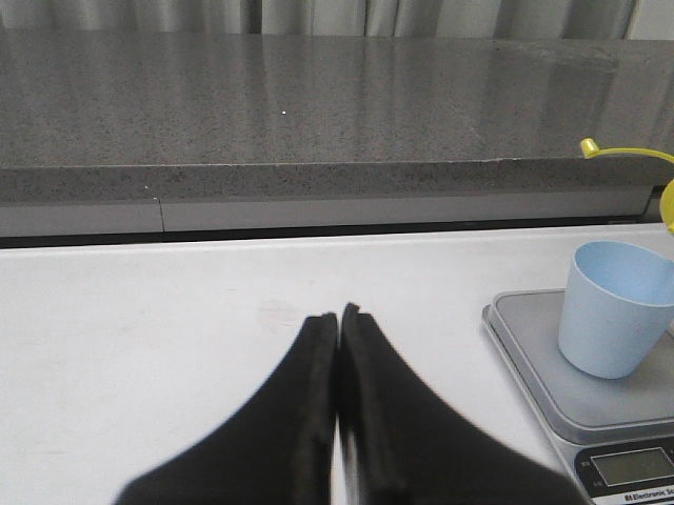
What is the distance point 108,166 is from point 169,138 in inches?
3.34

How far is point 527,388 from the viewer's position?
398mm

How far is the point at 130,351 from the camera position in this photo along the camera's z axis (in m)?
0.440

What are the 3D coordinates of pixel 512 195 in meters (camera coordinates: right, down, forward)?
(0.207, -0.040, 0.615)

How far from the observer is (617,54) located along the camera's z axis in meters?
1.030

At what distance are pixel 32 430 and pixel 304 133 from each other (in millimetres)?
398

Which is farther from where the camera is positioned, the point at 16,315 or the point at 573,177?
the point at 573,177

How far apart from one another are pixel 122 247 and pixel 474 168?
397 mm

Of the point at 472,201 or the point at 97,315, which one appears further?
the point at 472,201

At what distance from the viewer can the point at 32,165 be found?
51.4 centimetres

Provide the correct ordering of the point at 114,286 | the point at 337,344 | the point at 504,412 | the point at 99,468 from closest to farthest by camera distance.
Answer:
the point at 337,344
the point at 99,468
the point at 504,412
the point at 114,286

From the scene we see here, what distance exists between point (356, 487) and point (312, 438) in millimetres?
17

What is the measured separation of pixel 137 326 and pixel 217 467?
1.443 ft

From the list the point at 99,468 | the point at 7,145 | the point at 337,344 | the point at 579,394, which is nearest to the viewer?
the point at 337,344

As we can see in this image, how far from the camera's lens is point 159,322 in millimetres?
472

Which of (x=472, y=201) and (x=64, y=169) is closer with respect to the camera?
(x=64, y=169)

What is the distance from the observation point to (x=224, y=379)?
1.376 ft

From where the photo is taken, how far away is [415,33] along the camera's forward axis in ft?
3.658

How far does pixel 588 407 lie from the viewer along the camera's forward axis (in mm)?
366

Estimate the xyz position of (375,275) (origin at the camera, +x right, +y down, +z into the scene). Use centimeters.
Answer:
(4.0, 4.9, 54.4)

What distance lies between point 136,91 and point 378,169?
37.8 centimetres

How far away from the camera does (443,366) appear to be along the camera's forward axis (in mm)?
440

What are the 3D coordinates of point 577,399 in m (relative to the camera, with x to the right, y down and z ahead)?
(0.171, 0.122, 0.372)
